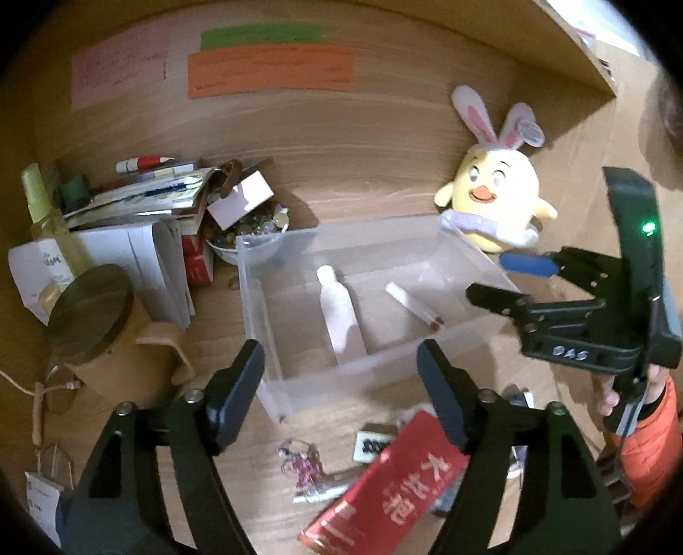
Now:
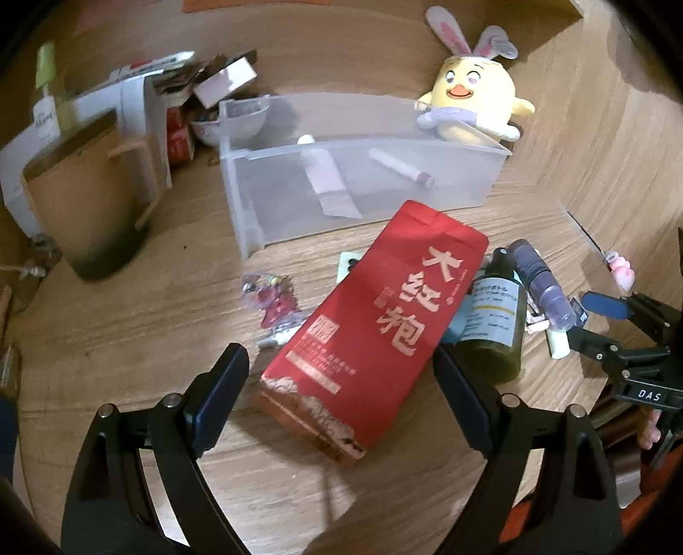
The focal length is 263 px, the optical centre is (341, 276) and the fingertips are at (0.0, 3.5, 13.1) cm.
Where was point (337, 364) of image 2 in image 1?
[354, 530]
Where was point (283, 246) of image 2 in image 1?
[308, 411]
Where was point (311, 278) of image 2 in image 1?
[333, 445]
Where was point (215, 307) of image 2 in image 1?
[256, 467]
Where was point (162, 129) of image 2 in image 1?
[180, 262]
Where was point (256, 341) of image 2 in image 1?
[292, 496]
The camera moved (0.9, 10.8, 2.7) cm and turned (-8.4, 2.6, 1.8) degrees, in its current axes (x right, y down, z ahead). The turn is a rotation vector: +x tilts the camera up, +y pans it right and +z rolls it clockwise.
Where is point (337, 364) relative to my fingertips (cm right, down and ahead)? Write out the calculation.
In image 1: (354, 530)
Lens distortion: too large to triangulate
Estimated depth ≈ 10.2 cm
Right of the camera ≈ -0.1 cm
Down from the camera ≈ 3.6 cm
From the fingertips = (right, down, depth) - fingertips = (-0.1, 3.6, 10.2) - (0.0, 3.5, 13.1) = (-0.1, 0.1, -2.9) cm
Between the fingers? maybe
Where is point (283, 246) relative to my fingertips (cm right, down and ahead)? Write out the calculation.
In image 1: (308, 411)
Lens distortion: too large to triangulate
Estimated depth ≈ 18.8 cm
Right of the camera ≈ -4.3 cm
Down from the camera ≈ -2.2 cm
From the fingertips = (right, down, depth) - fingertips = (-4.3, -2.2, 18.8) - (0.0, 3.5, 13.1) = (-4.3, -5.7, 5.7) cm
Between the fingers? no
